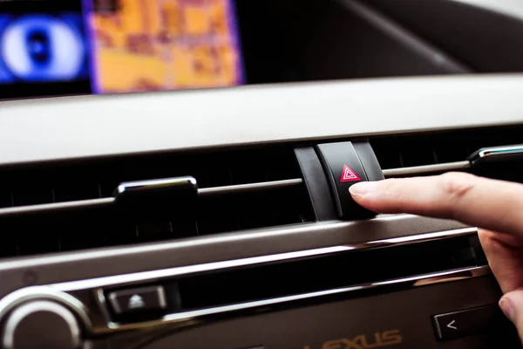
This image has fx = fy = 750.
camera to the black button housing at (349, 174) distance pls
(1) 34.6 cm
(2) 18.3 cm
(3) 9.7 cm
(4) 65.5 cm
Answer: (1) 34.6 cm
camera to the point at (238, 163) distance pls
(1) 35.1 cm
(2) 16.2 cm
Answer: (1) 35.1 cm
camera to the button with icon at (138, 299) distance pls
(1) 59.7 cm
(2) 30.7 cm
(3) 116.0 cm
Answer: (2) 30.7 cm
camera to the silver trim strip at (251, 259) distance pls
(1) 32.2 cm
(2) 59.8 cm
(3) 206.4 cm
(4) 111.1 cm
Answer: (1) 32.2 cm
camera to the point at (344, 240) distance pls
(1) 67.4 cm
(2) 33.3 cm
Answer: (2) 33.3 cm
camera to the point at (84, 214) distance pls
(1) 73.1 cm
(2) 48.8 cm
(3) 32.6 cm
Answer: (3) 32.6 cm
